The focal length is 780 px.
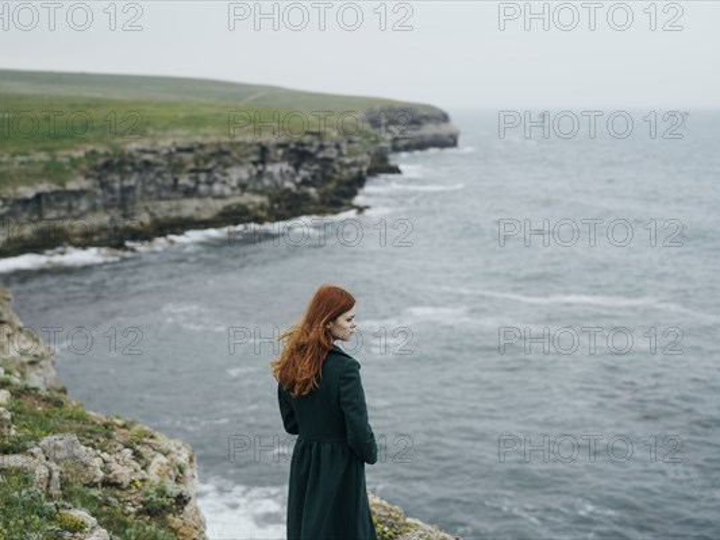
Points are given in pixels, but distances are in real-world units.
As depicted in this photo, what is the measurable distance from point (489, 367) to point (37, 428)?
105 feet

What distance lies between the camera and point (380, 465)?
1241 inches

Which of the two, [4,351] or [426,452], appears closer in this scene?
[4,351]

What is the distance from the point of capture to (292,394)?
7325 millimetres

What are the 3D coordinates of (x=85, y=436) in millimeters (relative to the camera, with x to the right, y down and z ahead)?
(-5026, 3059, 14301)

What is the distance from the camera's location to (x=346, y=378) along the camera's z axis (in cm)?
711

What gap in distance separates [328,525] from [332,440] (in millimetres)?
835

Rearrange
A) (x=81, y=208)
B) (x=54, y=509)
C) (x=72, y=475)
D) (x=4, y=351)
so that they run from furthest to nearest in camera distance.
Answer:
(x=81, y=208) > (x=4, y=351) > (x=72, y=475) > (x=54, y=509)

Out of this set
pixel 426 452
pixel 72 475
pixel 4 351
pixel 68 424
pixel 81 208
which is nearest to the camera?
pixel 72 475

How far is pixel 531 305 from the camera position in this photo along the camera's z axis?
183 feet

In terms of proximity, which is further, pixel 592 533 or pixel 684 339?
pixel 684 339

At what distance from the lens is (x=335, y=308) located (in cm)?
714

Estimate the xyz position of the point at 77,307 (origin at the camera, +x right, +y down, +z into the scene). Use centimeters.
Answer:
(-1935, 255, 5349)

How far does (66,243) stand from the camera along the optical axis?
229 feet

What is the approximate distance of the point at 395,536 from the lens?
35.6 feet

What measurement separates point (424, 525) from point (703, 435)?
89.0ft

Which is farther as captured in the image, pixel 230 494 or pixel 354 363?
pixel 230 494

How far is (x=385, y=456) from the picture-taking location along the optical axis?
3222 centimetres

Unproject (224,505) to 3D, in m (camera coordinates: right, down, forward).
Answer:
(-4.68, 8.17, 27.04)

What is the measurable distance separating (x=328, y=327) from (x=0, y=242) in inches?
2654

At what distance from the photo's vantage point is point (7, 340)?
80.3 ft

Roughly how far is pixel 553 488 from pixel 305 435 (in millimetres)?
24656

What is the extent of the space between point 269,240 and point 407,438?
48.1 m
